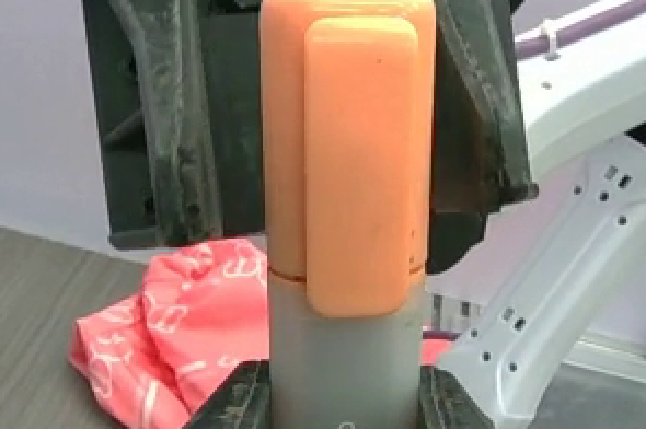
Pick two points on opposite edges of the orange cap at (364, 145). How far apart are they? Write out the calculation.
True size ≈ 2.3 cm
Edges: (263, 145), (430, 145)
Size in pixels = 430 − 263 = 167 px
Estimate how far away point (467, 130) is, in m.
0.13
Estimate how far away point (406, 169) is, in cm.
11.6
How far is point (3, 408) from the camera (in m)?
0.66
